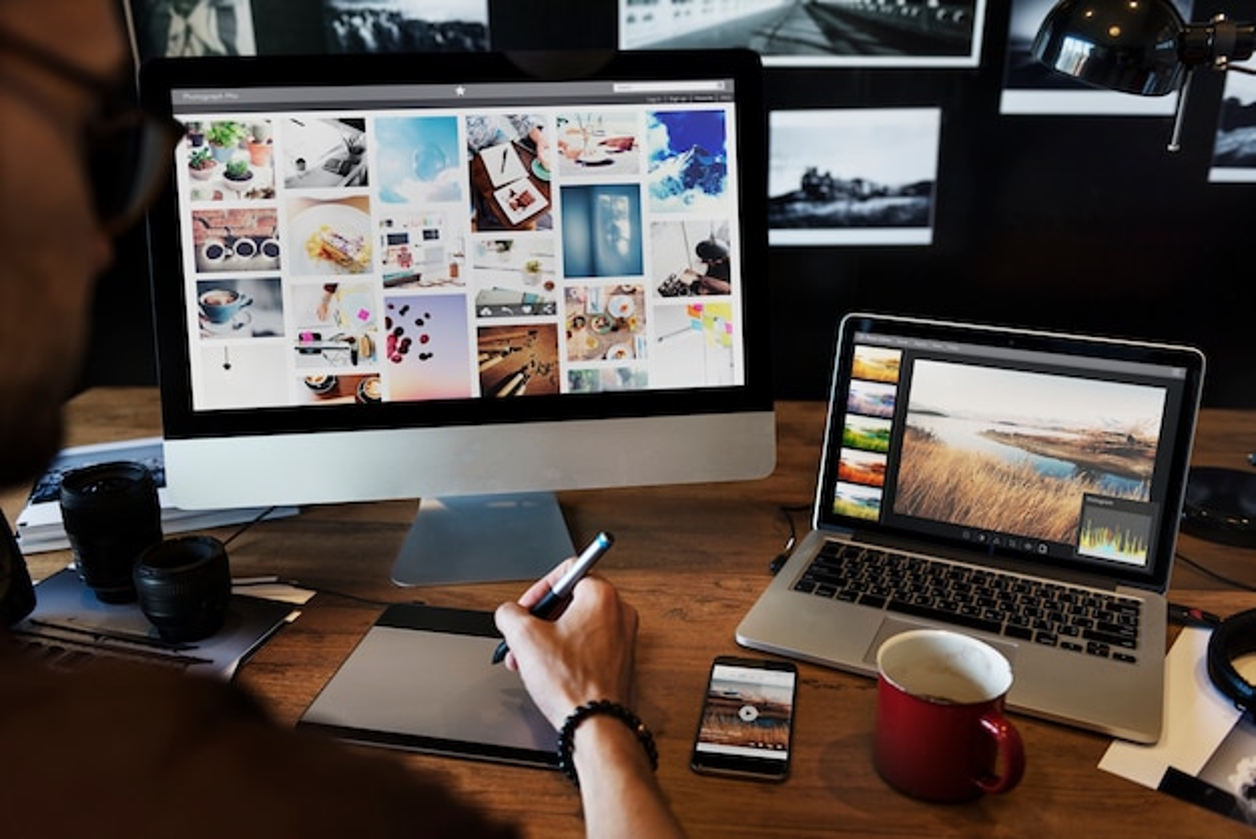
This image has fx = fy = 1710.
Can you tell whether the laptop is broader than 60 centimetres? no
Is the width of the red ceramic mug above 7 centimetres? yes
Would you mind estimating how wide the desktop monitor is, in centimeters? 51 centimetres
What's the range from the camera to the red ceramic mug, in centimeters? 114 centimetres
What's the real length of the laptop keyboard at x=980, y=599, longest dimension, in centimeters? 26 centimetres
